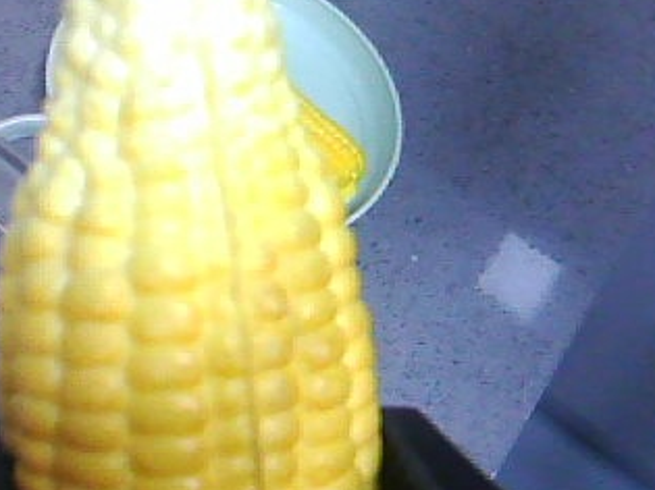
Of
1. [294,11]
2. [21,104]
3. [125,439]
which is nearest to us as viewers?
[125,439]

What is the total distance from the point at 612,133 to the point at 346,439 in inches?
23.71

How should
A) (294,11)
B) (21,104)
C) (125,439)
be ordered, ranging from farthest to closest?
(294,11)
(21,104)
(125,439)

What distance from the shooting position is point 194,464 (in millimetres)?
91

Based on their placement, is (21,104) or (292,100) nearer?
(292,100)

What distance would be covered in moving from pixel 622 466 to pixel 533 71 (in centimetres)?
80.3

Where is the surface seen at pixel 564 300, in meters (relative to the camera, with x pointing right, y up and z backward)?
(0.129, -0.030, -0.590)

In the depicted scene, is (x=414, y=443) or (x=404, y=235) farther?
(x=404, y=235)

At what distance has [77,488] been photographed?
0.091 meters

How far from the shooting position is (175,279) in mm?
91

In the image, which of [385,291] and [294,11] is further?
[294,11]

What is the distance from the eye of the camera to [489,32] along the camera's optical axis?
2.233ft

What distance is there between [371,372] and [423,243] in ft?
1.548

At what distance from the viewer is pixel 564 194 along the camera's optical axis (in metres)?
0.631

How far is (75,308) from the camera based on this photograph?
0.092 m

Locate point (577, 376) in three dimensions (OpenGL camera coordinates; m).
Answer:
(0.289, -0.155, -1.262)

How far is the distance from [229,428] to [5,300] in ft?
0.086

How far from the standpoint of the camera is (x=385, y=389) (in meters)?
0.519

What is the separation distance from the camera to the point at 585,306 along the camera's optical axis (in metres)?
0.593

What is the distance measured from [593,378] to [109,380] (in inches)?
47.76

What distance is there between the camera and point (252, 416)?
9.3cm

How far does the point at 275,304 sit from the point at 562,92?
0.607 m

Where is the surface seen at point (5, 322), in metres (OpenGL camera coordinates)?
(-0.031, -0.008, -0.098)
